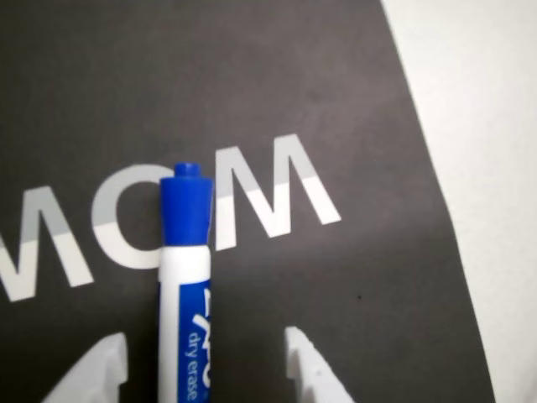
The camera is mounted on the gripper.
Operator: Does the blue cap measure less than 3 centimetres from side to side? Return JSON.
Robot: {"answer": true}
Operator: how far away is the blue cap from the camera in this shot
Answer in centimeters. Return JSON.
Robot: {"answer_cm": 9.5}
Operator: How long is it, the blue cap in centimeters? Return JSON.
Robot: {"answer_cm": 2.8}
